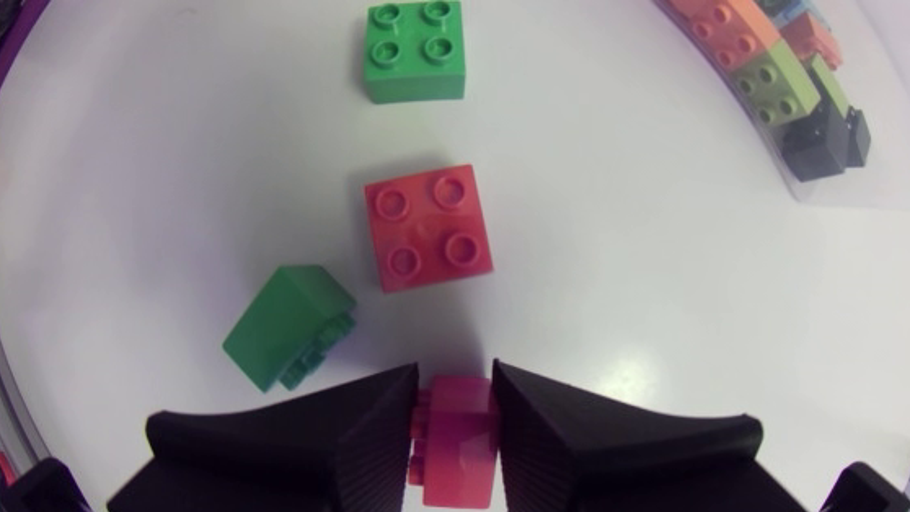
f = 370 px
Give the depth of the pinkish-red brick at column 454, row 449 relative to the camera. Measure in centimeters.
~8.8 cm
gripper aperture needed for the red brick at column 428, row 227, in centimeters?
~3.1 cm
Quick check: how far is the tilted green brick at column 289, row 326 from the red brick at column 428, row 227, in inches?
~1.8 in
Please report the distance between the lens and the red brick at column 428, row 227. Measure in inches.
~4.0 in
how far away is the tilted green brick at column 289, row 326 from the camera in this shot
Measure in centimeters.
~9.0 cm
